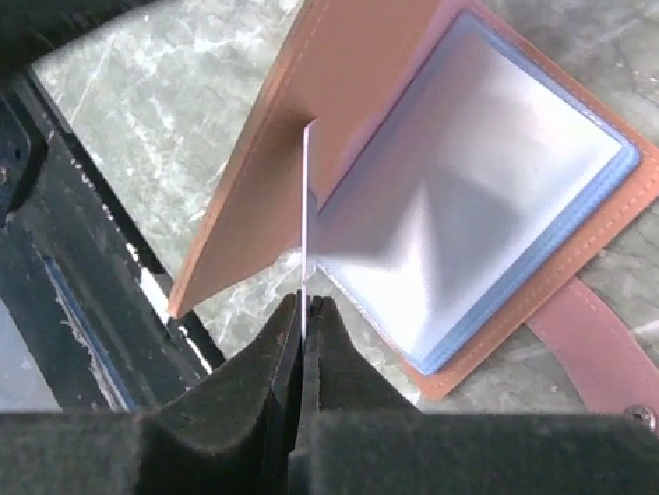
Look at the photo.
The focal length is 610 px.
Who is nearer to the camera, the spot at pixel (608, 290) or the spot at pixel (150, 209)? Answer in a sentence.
The nearer one is the spot at pixel (608, 290).

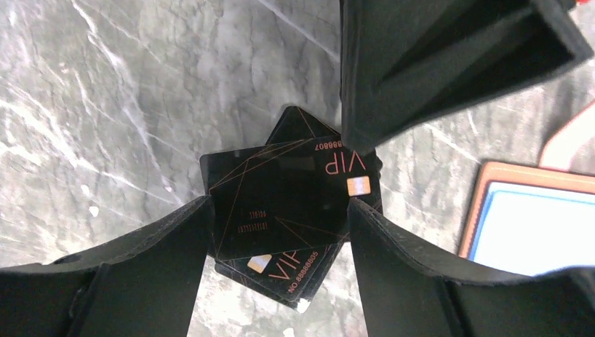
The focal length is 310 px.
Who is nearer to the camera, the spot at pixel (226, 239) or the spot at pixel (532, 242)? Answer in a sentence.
The nearer one is the spot at pixel (226, 239).

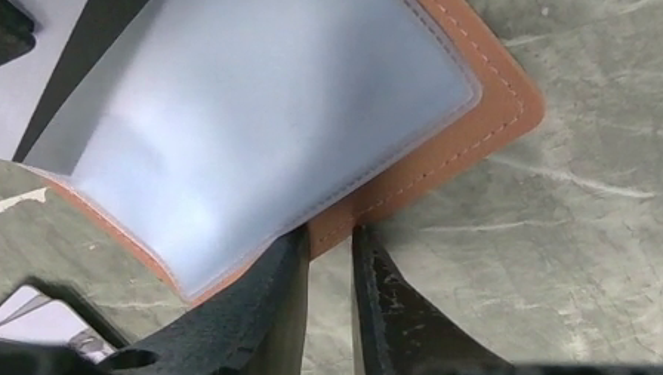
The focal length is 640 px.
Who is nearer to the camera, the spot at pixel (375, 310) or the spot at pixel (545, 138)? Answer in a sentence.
The nearer one is the spot at pixel (375, 310).

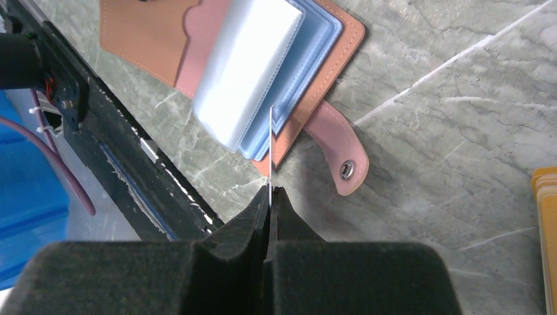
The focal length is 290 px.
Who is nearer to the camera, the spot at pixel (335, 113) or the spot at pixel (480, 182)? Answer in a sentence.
The nearer one is the spot at pixel (480, 182).

